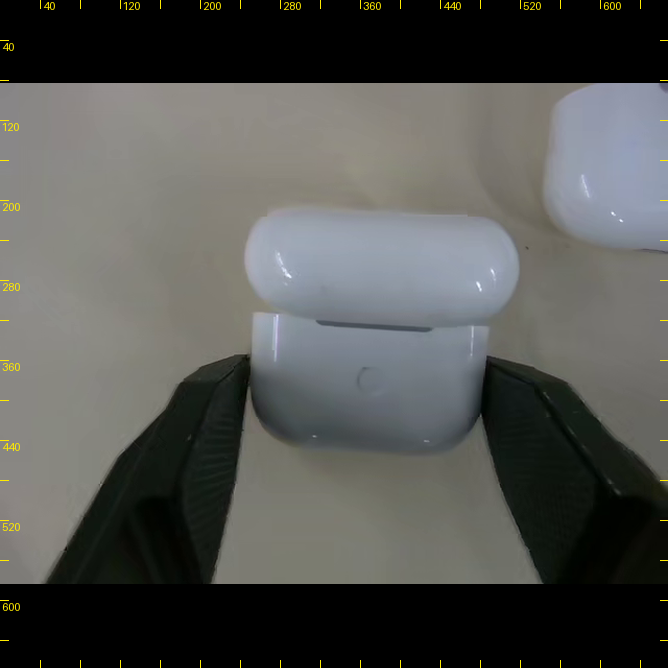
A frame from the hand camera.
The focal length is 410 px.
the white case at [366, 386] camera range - 3.4 inches
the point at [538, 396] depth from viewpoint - 2.8 inches
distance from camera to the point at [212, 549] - 2.8 inches
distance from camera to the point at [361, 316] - 3.2 inches
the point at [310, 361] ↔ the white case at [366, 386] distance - 0.5 inches
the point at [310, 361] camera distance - 3.4 inches
